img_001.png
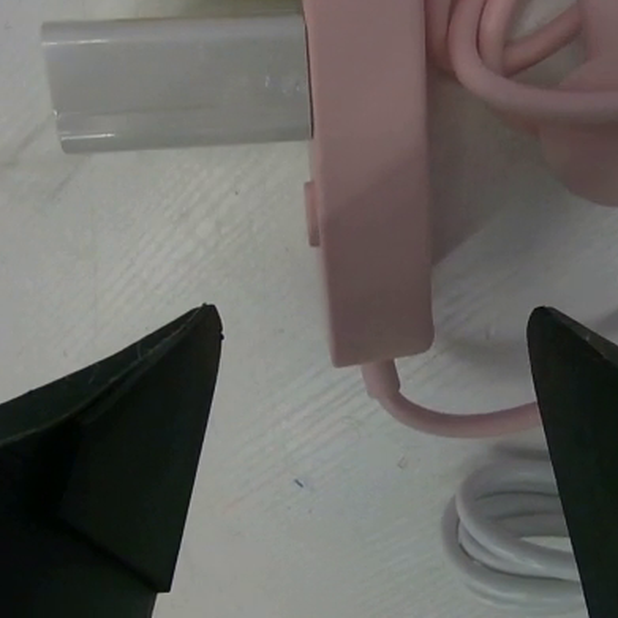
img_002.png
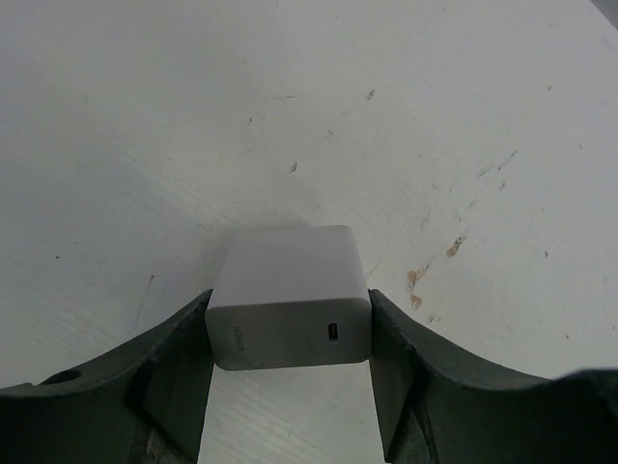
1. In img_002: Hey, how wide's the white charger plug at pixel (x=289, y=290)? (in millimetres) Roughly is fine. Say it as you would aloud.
Fifty-one millimetres
